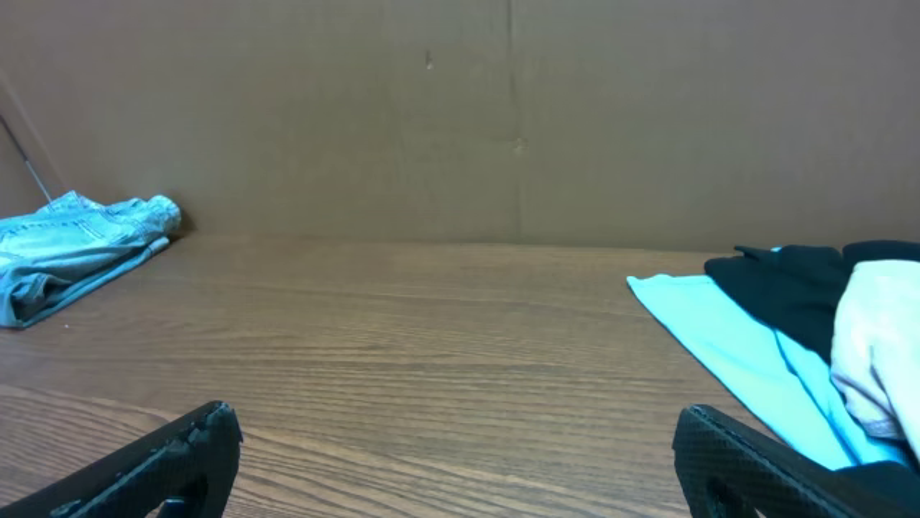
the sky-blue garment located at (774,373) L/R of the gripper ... Right
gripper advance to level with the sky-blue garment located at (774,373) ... 223 millimetres
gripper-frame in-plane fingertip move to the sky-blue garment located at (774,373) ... Right by 249 millimetres, down by 163 millimetres
